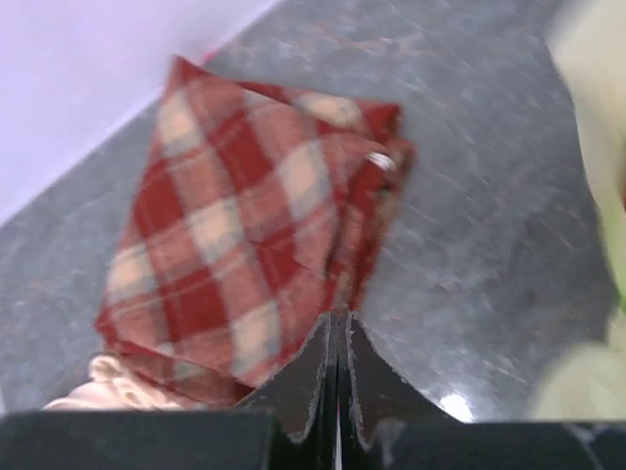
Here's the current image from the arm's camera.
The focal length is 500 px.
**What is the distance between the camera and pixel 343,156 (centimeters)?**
31.8 cm

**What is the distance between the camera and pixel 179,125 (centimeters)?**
40.2 cm

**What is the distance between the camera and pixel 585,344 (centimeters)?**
29.3 cm

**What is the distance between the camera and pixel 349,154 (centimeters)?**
31.7 cm

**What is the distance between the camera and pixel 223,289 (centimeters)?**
38.3 cm

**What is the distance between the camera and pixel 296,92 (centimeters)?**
38.2 cm

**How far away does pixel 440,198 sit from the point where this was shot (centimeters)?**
34.3 cm

